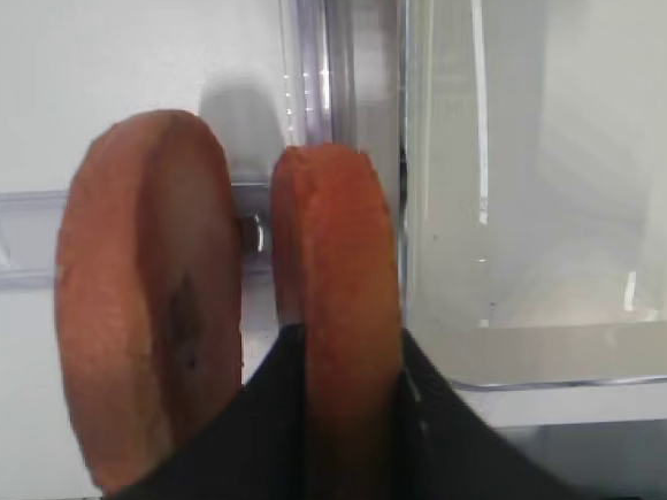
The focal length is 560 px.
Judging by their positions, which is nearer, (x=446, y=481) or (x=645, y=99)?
(x=446, y=481)

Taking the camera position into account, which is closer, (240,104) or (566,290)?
(240,104)

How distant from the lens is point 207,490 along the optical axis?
0.065 m

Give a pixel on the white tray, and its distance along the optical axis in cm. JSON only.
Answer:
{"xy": [549, 367], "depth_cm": 20.0}

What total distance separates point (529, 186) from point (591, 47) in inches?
1.89

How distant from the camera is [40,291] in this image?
204 millimetres

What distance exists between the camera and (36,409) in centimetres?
22.3

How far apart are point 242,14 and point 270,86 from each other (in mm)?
23

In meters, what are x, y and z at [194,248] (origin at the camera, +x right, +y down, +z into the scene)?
(-0.032, 0.000, 0.132)

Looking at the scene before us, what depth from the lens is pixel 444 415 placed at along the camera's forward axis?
0.083 m

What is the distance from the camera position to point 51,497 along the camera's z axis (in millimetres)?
239

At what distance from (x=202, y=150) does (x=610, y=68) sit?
131mm

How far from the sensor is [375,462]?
0.089 m

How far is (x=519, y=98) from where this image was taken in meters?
0.182

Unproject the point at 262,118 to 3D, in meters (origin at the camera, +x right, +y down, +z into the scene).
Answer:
(-0.023, -0.043, 0.183)

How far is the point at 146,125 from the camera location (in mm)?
119

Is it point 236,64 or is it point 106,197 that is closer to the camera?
point 106,197
